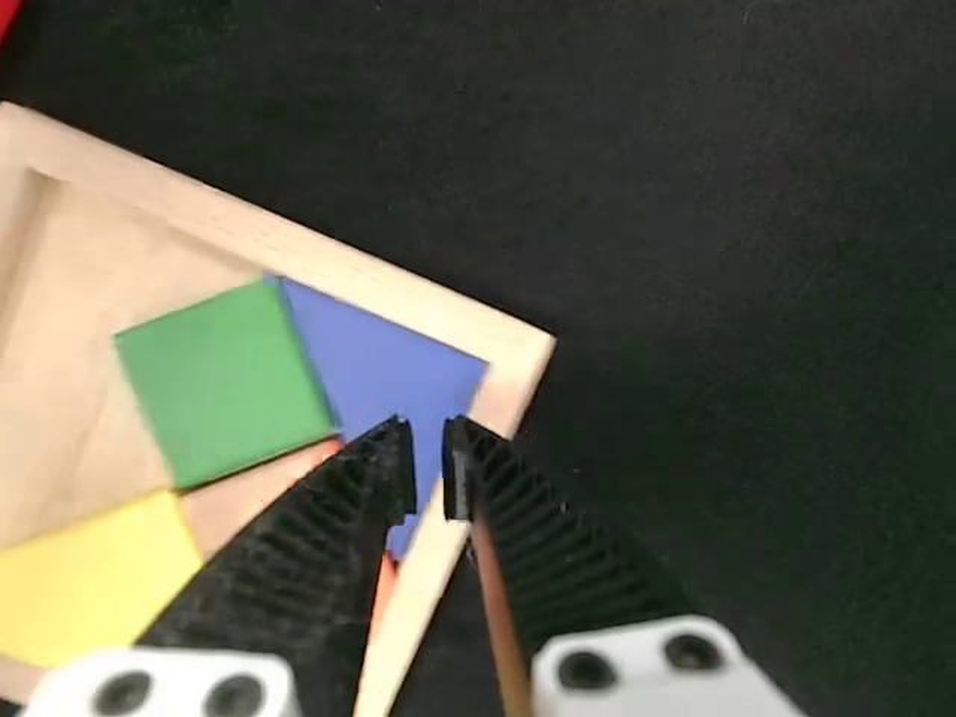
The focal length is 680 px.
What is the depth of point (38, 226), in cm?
14.6
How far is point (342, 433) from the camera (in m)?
0.148
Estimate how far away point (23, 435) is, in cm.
15.1
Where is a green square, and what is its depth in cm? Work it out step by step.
Pixel: (230, 396)
Opposite edges: (145, 414), (303, 354)
Size in pixels = sqrt((303 - 145)**2 + (414 - 354)**2) = 169 px
Physical size ~ 3.5 cm
Distance = focal length * physical size / size in pixels = 680 * 3.5 / 169 = 14.1 cm
